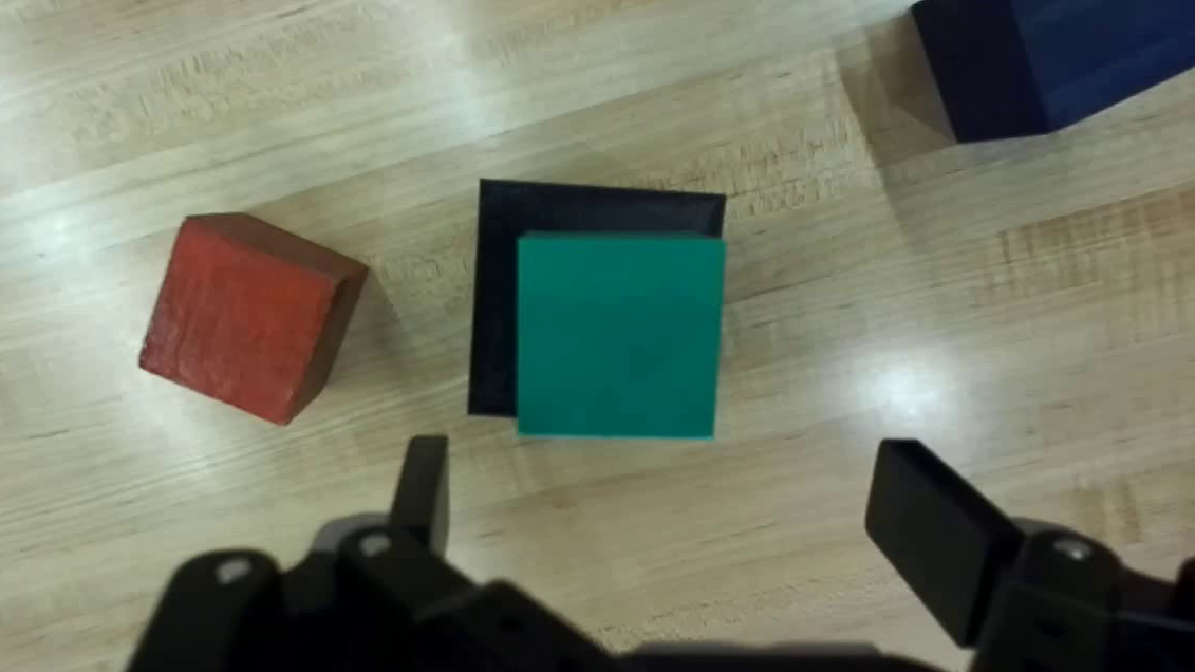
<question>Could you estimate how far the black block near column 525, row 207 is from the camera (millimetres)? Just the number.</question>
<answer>201</answer>
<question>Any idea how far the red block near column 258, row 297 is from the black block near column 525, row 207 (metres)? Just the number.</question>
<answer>0.089</answer>
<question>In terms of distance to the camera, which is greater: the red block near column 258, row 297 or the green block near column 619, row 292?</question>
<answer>red block</answer>
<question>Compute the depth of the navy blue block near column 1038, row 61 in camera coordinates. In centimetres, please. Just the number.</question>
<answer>21.2</answer>
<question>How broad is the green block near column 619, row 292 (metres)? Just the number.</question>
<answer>0.032</answer>
